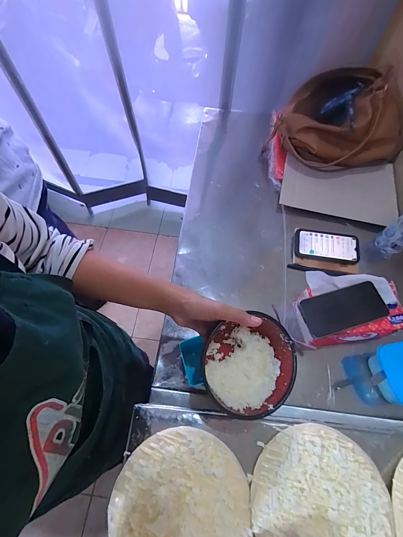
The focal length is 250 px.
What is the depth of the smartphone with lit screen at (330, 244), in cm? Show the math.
Edge pixels: (293, 242), (359, 250)
Real size across the view ≈ 17.0 cm
Apparent size = √((359 − 293)² + (250 − 242)²) = 66 px
Distance = focal length × real size ÷ apparent size = 250 × 17.0 ÷ 66 = 64.4 cm
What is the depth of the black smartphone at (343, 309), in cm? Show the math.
Edge pixels: (304, 321), (382, 298)
Real size across the view ≈ 16.2 cm
Apparent size = √((382 − 304)² + (321 − 298)²) = 81 px
Distance = focal length × real size ÷ apparent size = 250 × 16.2 ÷ 81 = 50.0 cm
